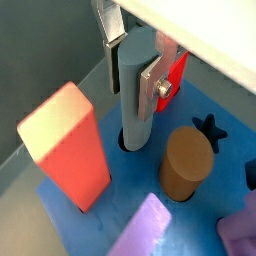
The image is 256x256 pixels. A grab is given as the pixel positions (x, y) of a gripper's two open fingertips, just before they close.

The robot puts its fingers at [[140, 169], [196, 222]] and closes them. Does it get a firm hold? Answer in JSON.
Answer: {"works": false, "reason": "slips"}

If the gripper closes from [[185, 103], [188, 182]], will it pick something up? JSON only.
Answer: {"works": false, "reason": "finger_hits_object"}

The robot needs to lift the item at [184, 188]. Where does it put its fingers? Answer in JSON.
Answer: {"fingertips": [[155, 146], [208, 195]]}

